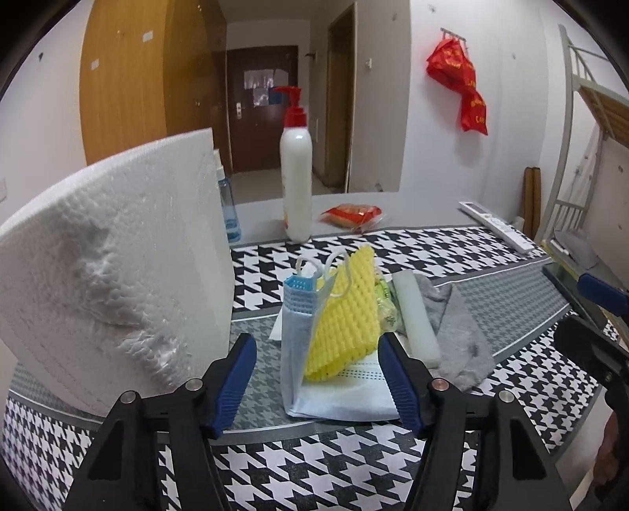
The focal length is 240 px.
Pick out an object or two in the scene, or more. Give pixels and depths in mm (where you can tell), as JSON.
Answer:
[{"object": "yellow foam net", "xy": [346, 310]}, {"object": "lotion pump bottle", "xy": [295, 176], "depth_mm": 265}, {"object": "white foam strip", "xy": [414, 314], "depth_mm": 194}, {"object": "grey cloth", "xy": [460, 338], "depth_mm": 173}, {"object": "big white foam block", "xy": [114, 275], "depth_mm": 55}]

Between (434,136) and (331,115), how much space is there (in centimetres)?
155.5

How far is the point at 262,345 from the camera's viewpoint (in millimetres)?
193

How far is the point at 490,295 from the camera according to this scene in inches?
9.31

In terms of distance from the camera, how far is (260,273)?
0.883ft

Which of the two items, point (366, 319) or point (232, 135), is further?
point (232, 135)

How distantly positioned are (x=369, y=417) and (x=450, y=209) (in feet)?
1.486

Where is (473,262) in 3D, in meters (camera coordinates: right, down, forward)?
(0.221, -0.016, 0.290)

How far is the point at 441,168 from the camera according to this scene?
4.108 ft

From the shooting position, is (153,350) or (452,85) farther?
(452,85)

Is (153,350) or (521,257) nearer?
(153,350)

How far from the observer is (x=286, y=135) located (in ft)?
0.807

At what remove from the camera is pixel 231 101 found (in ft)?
8.834

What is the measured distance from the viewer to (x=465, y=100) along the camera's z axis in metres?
0.946

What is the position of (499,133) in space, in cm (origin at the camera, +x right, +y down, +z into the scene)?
(129.2, -99.4, 112.5)

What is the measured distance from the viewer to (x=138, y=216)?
6.6 centimetres

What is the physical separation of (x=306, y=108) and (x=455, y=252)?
3.633 metres

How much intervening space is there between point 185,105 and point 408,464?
1.848 m
